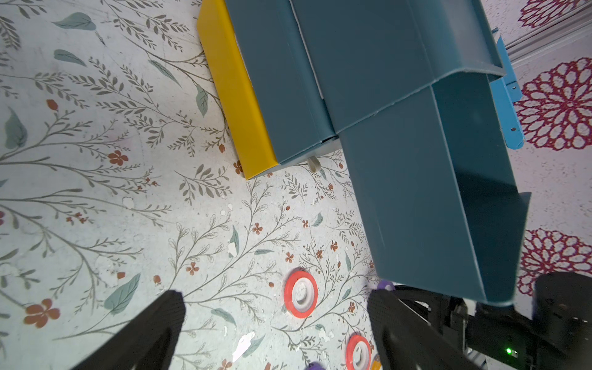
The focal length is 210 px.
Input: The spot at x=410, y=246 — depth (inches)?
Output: Maybe 5.0 in.
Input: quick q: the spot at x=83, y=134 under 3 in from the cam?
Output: no
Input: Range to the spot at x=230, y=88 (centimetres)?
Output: Depth: 23.8 cm.
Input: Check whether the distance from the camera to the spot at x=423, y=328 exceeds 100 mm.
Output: no
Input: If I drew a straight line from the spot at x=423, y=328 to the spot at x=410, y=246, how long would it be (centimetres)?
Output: approx 6.9 cm
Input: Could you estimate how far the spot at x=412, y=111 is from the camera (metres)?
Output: The spot at x=412, y=111 sits about 0.109 m away.
